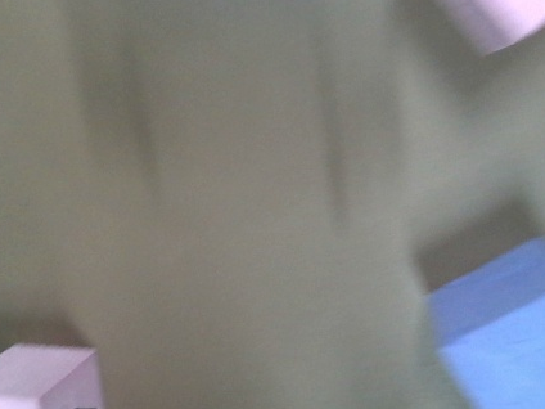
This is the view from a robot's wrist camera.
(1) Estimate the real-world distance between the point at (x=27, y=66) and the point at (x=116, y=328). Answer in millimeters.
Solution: 157 millimeters
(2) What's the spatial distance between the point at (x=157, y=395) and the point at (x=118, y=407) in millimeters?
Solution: 31 millimeters
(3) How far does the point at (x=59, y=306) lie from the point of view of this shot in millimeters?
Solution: 308 millimeters
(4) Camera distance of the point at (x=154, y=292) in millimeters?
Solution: 291 millimeters
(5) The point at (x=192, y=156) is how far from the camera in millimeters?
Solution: 269 millimeters
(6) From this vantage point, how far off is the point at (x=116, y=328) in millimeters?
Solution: 302 millimeters
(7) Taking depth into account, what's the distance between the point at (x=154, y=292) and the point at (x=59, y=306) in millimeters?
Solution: 67 millimeters
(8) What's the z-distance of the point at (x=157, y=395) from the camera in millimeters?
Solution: 305 millimeters
